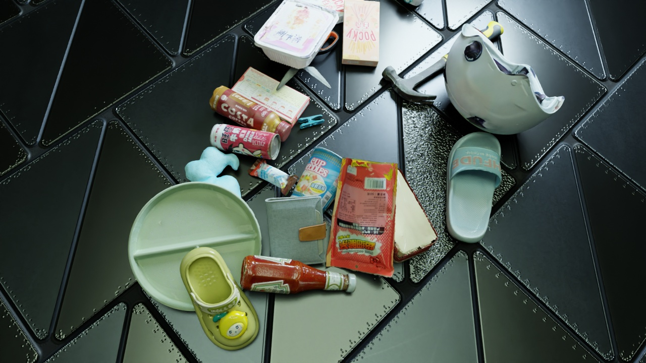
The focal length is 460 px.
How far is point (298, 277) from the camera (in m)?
0.793
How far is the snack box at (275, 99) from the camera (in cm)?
100.6
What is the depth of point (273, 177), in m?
0.908
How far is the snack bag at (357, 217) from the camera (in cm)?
84.0
